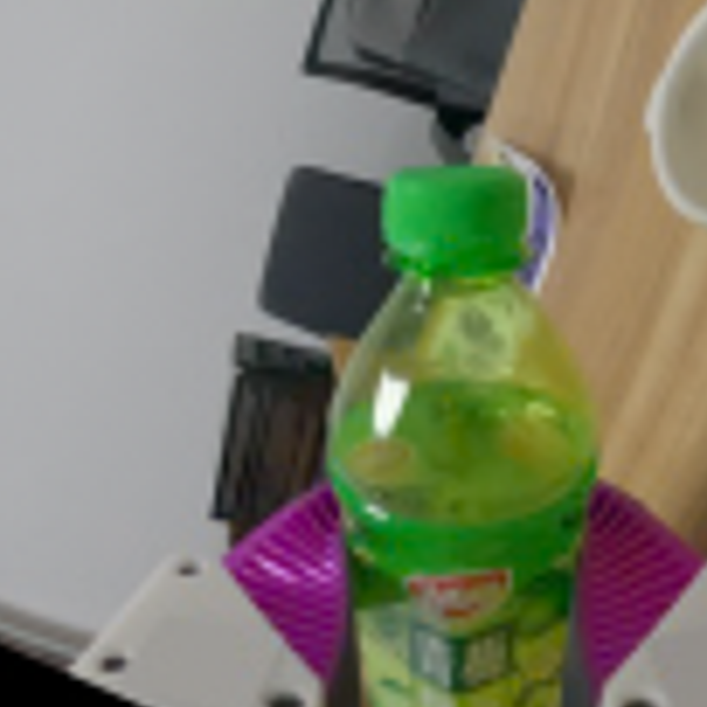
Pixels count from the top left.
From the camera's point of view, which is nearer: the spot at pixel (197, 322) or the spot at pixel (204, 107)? the spot at pixel (204, 107)
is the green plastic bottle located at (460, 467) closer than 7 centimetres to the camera no
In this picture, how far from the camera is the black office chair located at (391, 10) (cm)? 97.7 centimetres
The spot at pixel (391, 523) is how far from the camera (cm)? 10.6 centimetres
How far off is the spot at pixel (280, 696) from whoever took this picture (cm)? 7.6 centimetres
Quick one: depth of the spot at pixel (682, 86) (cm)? 16.2 centimetres
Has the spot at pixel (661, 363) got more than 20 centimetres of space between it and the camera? yes
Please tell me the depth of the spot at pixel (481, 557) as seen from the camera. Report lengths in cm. 10.5 centimetres
